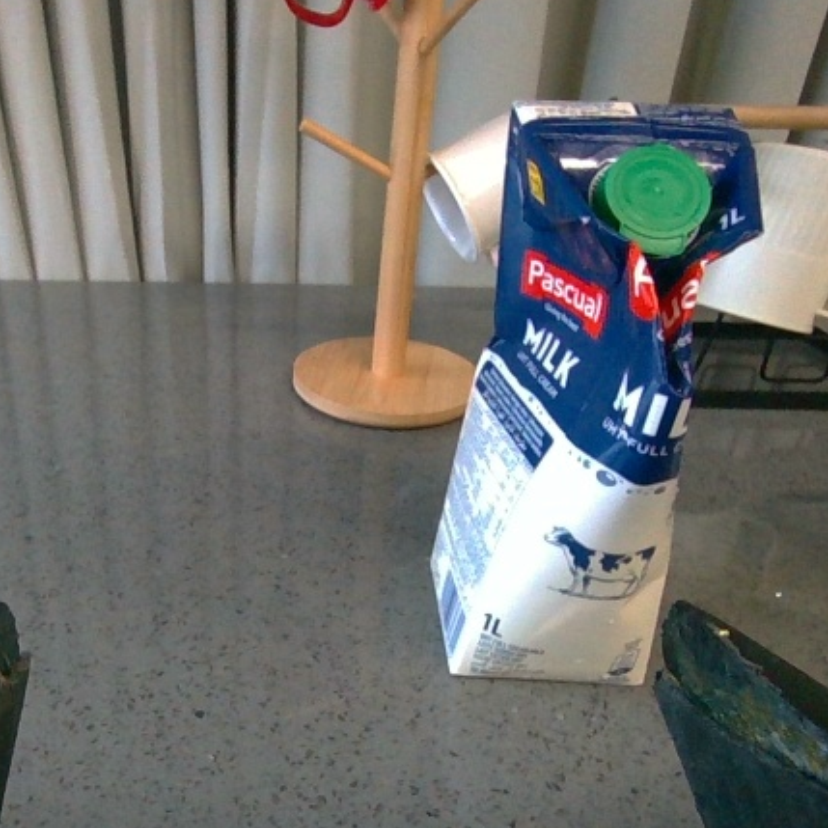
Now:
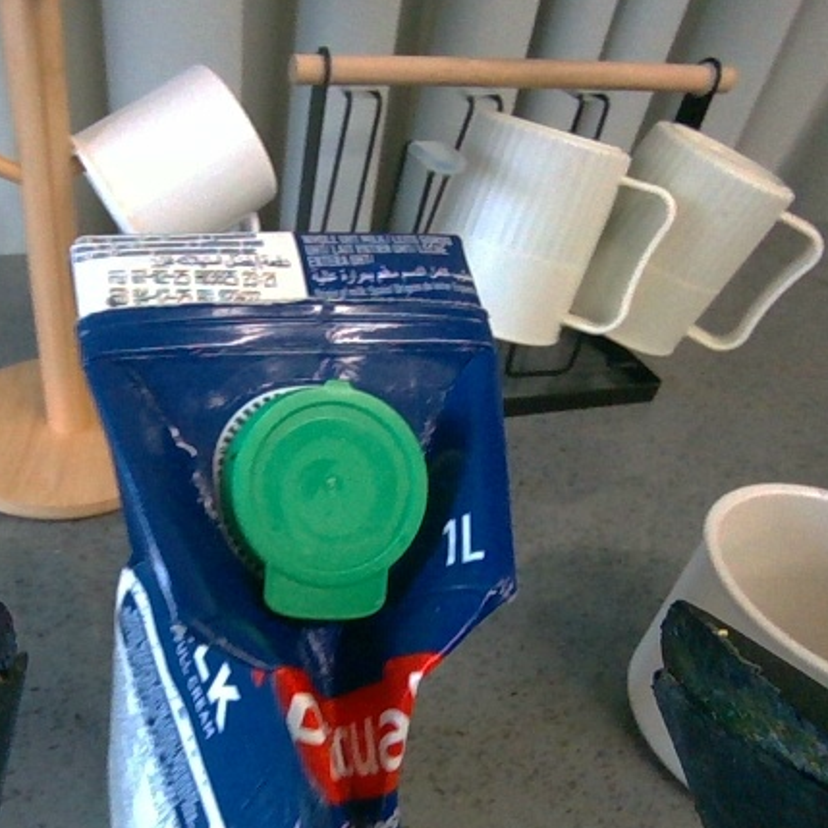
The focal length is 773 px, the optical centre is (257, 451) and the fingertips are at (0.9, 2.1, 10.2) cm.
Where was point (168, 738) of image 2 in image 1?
[520, 418]
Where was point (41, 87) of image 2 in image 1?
[417, 114]
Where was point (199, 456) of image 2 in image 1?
[582, 184]
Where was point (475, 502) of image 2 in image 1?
[739, 201]
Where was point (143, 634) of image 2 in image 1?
[499, 376]
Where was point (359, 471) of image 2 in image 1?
[673, 186]
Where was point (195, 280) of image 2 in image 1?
[580, 113]
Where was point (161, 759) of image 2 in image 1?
[512, 434]
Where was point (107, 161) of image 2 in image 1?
[454, 167]
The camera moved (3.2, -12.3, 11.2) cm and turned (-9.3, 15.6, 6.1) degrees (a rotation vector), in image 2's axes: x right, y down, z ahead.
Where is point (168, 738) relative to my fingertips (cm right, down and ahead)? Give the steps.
Match in image 1: (520, 418)
Lens distortion: small
With the camera's turn undone = (520, 418) rotated by (9.3, -15.6, -6.1) degrees = (292, 279)
Disparity in y = 279 - 738 = -459 px
Pixels from centre = 279 - 451 = -172 px
Depth = (focal length * move down - pixels from centre * move ahead) / disparity = (773 * (-12.3) - (-172) * 11.2) / (-459) = (-9507.9 - (-1926.4)) / (-459) = -7581.5 / (-459) = 16.5 cm
Right of the camera = (x - centre x) * depth / focal length = (168 - 257) * 16.5 / 773 = -1.9 cm
Down from the camera = (y - centre y) * depth / focal length = (738 - 451) * 16.5 / 773 = 6.1 cm
Offset = (right, down, depth) - fingertips = (-1.9, 6.1, 16.5) - (0.9, 2.1, 10.2) = (-2.8, 4.0, 6.3) cm
Between the fingers? no
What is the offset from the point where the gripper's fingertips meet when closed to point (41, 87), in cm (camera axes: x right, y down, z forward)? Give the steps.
Match in image 1: (417, 114)
Lens distortion: small
With the camera's turn undone = (417, 114) rotated by (9.3, -15.6, -6.1) degrees = (162, -48)
Disparity in y = -48 - 87 = -135 px
Pixels from centre = -48 - 451 = -499 px
Depth = (focal length * move down - pixels from centre * move ahead) / disparity = (773 * (-12.3) - (-499) * 11.2) / (-135) = (-9507.9 - (-5588.8)) / (-135) = -3919.1 / (-135) = 29.0 cm
Right of the camera ~ -8.2 cm
Down from the camera ~ -13.8 cm
Offset = (right, down, depth) - fingertips = (-8.2, -13.8, 29.0) - (0.9, 2.1, 10.2) = (-9.1, -15.9, 18.8) cm
Between the fingers? no
